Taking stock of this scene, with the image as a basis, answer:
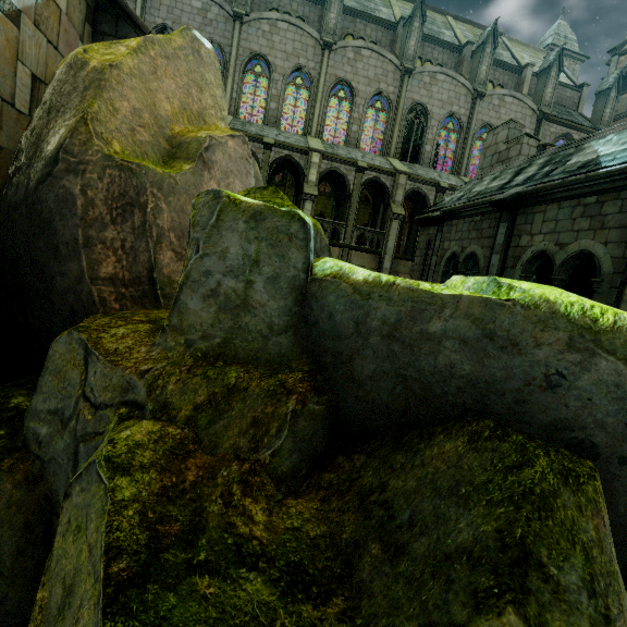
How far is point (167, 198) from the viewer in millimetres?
3853

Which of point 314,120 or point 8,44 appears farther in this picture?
point 314,120

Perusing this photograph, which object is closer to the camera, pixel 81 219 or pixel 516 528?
pixel 516 528

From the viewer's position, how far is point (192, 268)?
2.40 m

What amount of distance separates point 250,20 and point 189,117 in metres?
24.5

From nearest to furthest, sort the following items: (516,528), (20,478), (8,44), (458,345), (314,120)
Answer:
(516,528)
(458,345)
(20,478)
(8,44)
(314,120)

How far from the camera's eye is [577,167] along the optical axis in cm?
829

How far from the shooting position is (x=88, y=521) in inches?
60.4

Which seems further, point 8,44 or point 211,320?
point 8,44

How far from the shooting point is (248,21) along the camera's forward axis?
75.3 feet

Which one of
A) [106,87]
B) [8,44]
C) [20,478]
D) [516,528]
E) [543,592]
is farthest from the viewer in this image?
[8,44]

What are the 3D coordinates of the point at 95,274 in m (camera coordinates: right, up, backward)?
(-2.24, 0.40, -3.62)

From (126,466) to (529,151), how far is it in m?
14.7

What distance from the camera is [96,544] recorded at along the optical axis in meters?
1.40

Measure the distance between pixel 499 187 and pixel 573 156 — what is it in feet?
7.03

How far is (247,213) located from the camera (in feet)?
8.01

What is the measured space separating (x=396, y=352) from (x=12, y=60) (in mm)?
6494

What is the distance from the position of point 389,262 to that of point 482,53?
17871 mm

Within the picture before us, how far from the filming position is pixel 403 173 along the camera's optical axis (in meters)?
23.0

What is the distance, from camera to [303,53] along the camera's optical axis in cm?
2392

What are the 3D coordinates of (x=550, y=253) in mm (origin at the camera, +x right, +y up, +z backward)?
(5682, 1455, -8261)

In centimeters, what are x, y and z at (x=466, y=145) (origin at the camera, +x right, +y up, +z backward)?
(1181, 1300, -2662)

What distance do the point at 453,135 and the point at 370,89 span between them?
19306mm
